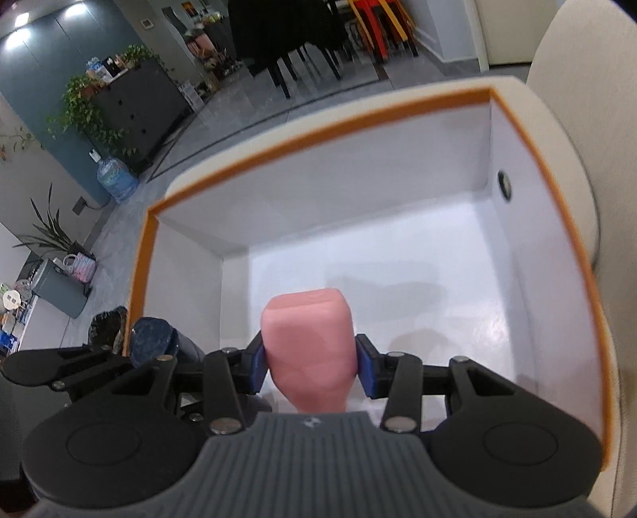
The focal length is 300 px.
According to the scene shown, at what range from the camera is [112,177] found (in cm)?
200.9

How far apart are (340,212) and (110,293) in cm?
166.2

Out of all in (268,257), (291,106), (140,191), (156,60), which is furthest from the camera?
(156,60)

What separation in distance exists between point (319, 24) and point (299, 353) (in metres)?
1.848

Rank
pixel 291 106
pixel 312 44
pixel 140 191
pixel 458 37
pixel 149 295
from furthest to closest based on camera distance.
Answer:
1. pixel 140 191
2. pixel 291 106
3. pixel 312 44
4. pixel 458 37
5. pixel 149 295

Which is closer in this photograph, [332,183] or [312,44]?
[332,183]

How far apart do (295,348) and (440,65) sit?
70.29 inches

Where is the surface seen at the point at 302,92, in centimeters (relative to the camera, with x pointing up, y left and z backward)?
(120.6, 8.8, -178.4)

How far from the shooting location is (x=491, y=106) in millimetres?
143

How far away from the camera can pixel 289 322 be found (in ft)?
0.379

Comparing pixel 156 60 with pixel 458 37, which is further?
pixel 156 60

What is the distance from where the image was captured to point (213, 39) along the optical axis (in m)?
3.479

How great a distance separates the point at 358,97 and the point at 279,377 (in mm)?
1672

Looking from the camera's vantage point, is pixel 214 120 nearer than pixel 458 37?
No

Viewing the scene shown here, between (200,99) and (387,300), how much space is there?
374.0 centimetres

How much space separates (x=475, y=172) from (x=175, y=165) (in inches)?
90.67

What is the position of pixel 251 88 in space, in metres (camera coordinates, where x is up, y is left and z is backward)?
(1.726, 0.611, -2.433)

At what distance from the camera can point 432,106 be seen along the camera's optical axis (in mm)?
150

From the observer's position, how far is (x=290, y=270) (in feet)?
0.916

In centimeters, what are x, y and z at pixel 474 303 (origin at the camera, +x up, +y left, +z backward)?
(-2.6, -11.9, -20.0)

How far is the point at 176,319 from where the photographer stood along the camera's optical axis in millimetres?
240

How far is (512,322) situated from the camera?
182mm

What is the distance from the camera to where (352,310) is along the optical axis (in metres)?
0.239
